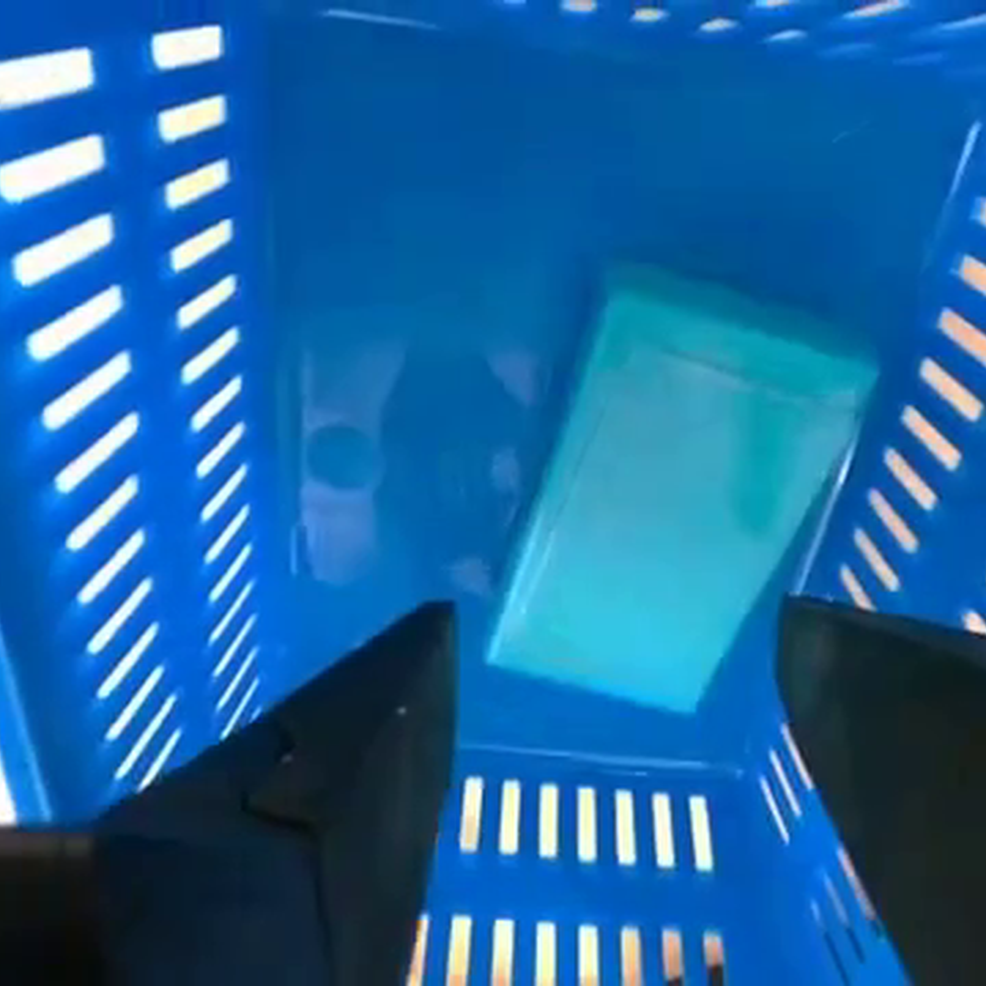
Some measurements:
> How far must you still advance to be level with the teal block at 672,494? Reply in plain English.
Along the tool axis, the teal block at 672,494 sits beyond the tool tip by 0.014 meters.
